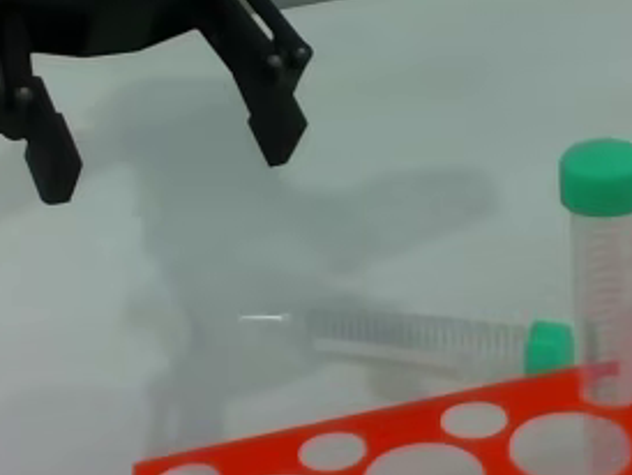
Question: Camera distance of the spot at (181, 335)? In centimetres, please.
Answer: 51.3

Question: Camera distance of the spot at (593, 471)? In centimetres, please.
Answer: 29.4

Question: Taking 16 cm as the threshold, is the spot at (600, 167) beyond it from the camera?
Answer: Yes

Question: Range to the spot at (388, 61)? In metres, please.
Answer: 0.724

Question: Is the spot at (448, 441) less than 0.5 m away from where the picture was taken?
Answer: Yes

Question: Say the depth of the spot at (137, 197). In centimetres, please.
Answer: 61.4

